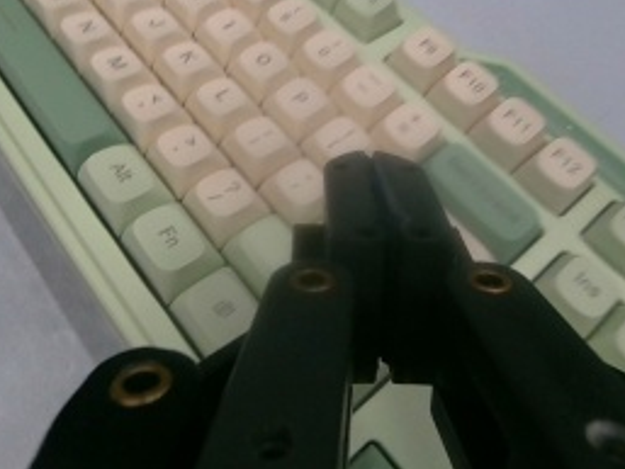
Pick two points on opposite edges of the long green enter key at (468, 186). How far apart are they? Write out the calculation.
Real span ≈ 3.6 cm
Edge pixels: (435, 153), (528, 246)
Span in the image = √((528 - 435)² + (246 - 153)²) = 132 px
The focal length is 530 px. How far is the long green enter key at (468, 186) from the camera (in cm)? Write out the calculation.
Distance from the camera = focal length × real span / span in the image = 530 × 3.6 / 132 = 14.5 cm
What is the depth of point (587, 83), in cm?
23.8
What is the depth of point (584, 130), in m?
0.17
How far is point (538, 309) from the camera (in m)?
0.07
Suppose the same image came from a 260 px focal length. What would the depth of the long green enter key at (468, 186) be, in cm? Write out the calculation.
Distance from the camera = focal length × real span / span in the image = 260 × 3.6 / 132 = 7.1 cm
